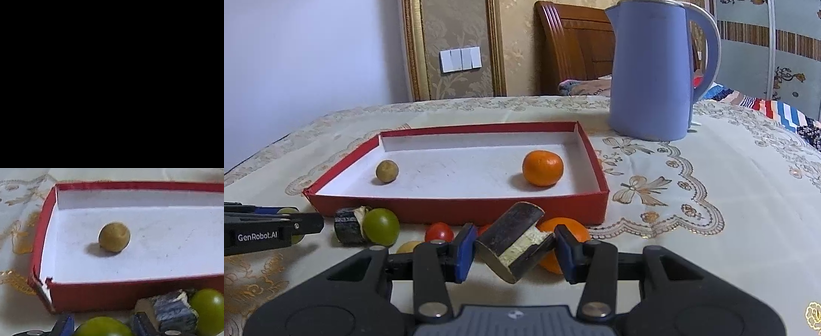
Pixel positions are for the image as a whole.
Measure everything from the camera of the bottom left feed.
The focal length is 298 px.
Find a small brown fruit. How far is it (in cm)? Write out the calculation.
Position in the image: (114, 238)
Edge pixels: (104, 250), (124, 224)
Size in the image = √((124 − 104)² + (250 − 224)²) = 33 px
Actual size ≈ 3.2 cm
Distance from the camera = focal length × actual size ÷ size in the image = 298 × 3.2 ÷ 33 = 28.9 cm
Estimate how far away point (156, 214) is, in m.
0.365
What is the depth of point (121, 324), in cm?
13.5
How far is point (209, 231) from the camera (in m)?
0.335
